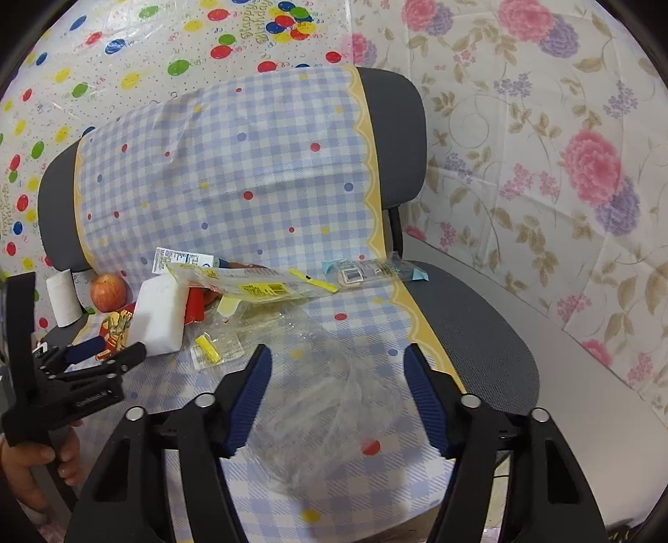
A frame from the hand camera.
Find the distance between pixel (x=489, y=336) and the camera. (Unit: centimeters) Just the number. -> 26
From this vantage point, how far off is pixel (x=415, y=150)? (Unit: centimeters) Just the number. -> 38
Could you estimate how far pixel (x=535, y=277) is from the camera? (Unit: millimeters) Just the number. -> 356
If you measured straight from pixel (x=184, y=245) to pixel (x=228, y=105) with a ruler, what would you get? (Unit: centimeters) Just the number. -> 24
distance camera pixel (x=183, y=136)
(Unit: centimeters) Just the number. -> 30
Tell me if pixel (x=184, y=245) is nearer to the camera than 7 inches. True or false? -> false
